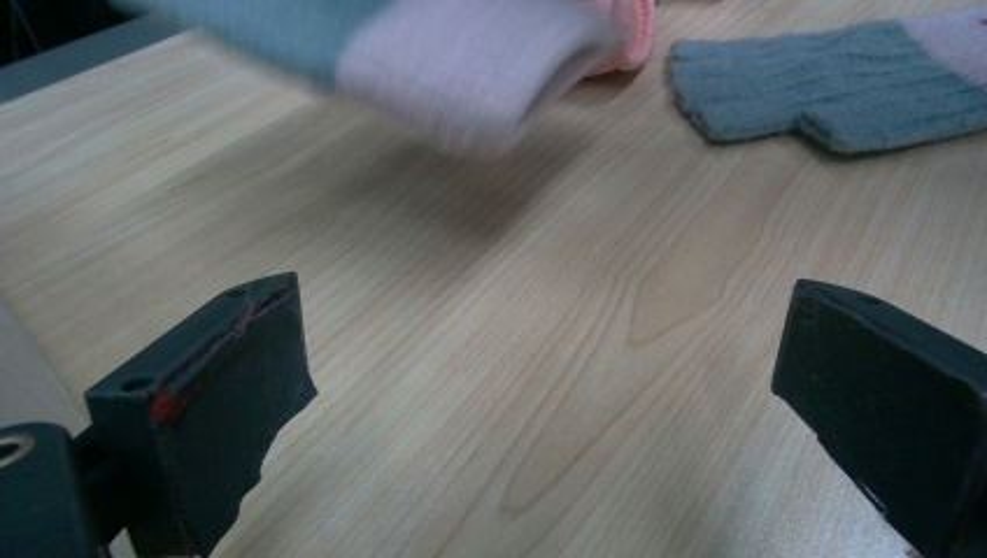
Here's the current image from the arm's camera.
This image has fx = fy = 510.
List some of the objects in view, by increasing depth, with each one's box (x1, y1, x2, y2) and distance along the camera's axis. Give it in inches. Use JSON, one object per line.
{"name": "gray and pink sock", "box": [116, 0, 654, 156], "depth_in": 5.7}
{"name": "gray and pink sock", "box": [670, 5, 987, 153], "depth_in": 8.2}

